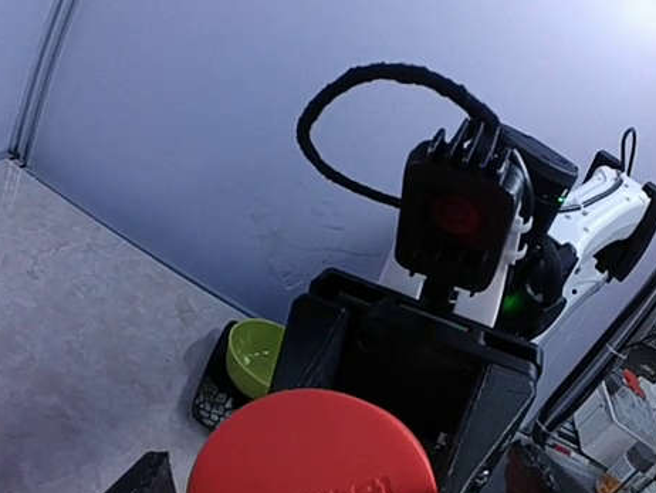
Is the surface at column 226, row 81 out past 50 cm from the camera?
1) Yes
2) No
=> 1
